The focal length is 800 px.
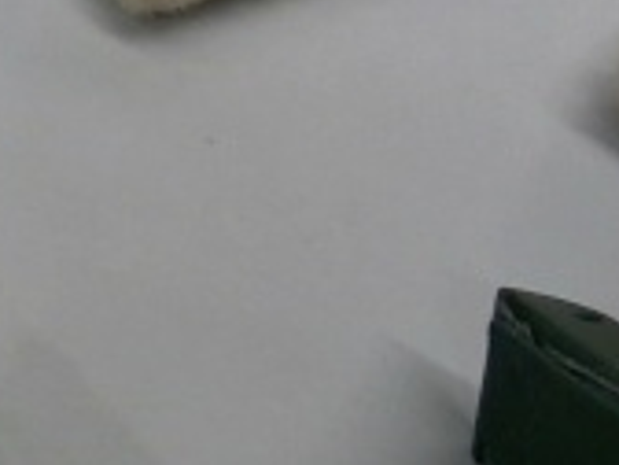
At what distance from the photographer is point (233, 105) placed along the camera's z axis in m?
0.138

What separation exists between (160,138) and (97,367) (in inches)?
1.65

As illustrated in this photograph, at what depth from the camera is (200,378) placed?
11.0 cm

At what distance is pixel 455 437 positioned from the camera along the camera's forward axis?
113 millimetres

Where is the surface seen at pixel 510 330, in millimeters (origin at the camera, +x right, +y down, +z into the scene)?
(21, 11, 90)

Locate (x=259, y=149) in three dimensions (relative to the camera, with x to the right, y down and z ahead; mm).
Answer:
(-9, -13, 134)

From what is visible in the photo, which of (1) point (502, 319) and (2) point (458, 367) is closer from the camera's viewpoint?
(1) point (502, 319)

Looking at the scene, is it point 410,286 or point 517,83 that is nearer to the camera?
point 410,286

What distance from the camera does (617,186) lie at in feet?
0.469

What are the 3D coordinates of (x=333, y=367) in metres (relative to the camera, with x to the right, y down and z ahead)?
(0.003, 0.019, 0.115)

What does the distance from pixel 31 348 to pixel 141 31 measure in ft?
0.212

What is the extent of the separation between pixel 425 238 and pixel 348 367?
0.026 m

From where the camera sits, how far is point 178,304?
4.55 inches

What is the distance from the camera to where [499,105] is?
5.85 inches

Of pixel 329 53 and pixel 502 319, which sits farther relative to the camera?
pixel 329 53

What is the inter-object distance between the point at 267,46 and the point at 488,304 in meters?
0.059

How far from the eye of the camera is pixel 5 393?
0.103m

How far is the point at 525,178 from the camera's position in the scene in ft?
0.461

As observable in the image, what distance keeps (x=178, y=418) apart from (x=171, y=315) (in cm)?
1.6

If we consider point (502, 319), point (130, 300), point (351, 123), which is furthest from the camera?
point (351, 123)

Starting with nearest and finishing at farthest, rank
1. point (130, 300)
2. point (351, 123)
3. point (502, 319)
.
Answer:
point (502, 319) → point (130, 300) → point (351, 123)

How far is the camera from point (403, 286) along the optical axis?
125 millimetres

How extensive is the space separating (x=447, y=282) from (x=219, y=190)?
0.122 ft
